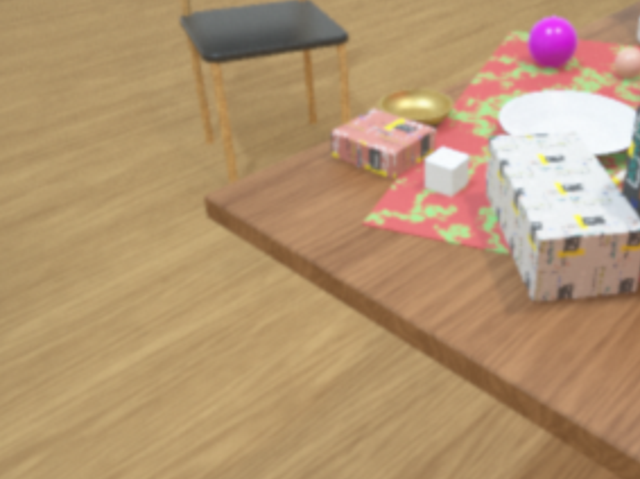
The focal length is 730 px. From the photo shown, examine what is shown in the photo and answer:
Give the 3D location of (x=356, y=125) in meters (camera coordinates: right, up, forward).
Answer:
(0.041, 0.123, 0.776)

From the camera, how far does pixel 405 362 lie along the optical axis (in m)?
1.67

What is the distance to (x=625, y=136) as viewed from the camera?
75.0 centimetres

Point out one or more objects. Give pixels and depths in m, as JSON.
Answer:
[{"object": "bowl", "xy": [417, 105], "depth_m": 0.863}, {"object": "ball", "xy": [552, 41], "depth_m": 0.909}, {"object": "plate", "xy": [573, 114], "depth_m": 0.816}, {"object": "box", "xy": [383, 143], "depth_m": 0.738}]

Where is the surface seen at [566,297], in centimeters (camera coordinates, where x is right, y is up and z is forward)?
(19.7, -4.6, 55.7)

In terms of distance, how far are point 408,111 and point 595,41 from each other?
0.38 meters

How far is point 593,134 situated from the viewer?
0.78 m

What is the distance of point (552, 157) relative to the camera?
2.049ft

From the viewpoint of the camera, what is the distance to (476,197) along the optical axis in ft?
2.28

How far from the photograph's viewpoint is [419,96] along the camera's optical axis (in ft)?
2.83

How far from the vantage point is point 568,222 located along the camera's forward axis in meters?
0.54

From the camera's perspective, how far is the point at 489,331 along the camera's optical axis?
540 mm
